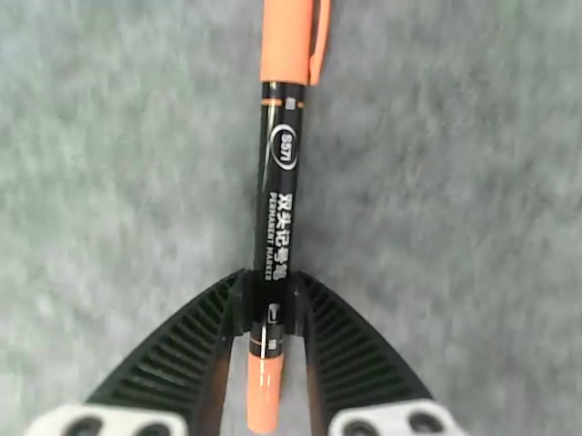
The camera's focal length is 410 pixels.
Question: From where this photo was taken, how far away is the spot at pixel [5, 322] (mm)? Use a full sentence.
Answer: The spot at pixel [5, 322] is at a depth of 128 mm.

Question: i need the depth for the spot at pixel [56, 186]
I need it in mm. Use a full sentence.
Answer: Relative to the camera, the spot at pixel [56, 186] sits at a depth of 122 mm.

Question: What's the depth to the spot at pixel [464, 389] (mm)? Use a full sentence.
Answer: Relative to the camera, the spot at pixel [464, 389] sits at a depth of 131 mm.

